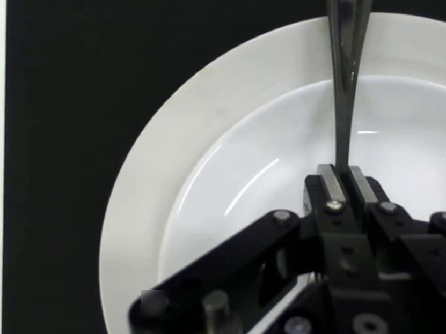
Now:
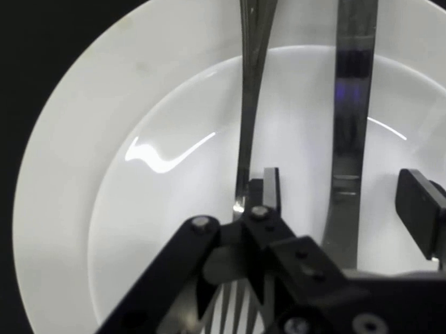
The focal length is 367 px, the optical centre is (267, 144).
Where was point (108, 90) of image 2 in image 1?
[189, 134]
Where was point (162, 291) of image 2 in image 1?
on the gripper
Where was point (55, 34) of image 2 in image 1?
[131, 77]
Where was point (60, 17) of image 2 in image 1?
[136, 62]
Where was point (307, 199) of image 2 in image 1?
hidden
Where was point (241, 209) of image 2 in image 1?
hidden
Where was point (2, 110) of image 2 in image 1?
[81, 149]
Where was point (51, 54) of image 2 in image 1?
[127, 96]
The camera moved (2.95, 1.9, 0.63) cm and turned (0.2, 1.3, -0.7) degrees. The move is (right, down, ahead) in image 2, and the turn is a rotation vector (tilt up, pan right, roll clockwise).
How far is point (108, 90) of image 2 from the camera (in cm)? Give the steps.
In image 1: (189, 134)
Lens distortion: small
With the camera's turn undone = (189, 134) rotated by (-0.2, -1.3, 0.7) degrees = (180, 134)
Shift in x = 180 - 108 = 72 px
Pixels from centre = 180 - 267 = -87 px
Depth = (focal length × move right - pixels from centre × move ahead) / shift = (367 × 2.95 - (-87) × 0.63) / 72 = (1082.65 - (-54.81)) / 72 = 1137.46 / 72 = 15.8 cm
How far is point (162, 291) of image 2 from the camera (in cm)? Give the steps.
In image 1: it moves with the camera, so can't triangulate
Estimated depth ≈ 8.6 cm
